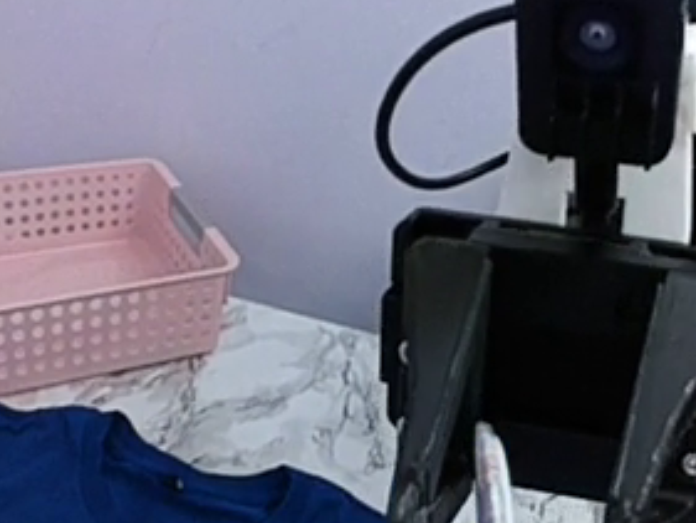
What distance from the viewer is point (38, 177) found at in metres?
0.735

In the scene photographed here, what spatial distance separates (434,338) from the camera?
176mm

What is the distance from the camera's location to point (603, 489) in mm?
206

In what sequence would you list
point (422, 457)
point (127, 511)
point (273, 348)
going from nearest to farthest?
point (422, 457) → point (127, 511) → point (273, 348)

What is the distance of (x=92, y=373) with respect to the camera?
62.9 centimetres

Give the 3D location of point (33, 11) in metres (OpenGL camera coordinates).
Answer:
(-0.317, 0.239, -0.774)

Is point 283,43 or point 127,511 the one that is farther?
point 283,43

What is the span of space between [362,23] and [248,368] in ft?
0.987

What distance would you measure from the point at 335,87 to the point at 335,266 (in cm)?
17.5

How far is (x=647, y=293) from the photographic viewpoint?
0.614 feet

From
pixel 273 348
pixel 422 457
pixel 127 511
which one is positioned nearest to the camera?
pixel 422 457

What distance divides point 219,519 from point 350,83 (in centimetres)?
38.7

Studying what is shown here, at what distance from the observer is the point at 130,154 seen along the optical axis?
2.680 ft

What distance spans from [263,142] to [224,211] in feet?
0.283

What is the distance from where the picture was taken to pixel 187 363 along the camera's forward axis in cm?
67.0

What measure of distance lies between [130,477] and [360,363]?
23.3cm

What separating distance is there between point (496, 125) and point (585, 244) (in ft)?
1.712

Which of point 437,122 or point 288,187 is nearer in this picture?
point 437,122

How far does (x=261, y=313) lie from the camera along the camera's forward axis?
2.446ft

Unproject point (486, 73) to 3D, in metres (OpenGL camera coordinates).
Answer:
(0.114, 0.158, -0.687)

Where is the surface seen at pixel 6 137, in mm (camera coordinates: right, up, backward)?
(-367, 127, -848)

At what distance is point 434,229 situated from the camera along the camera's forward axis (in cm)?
22.2

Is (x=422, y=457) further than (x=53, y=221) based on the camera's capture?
No
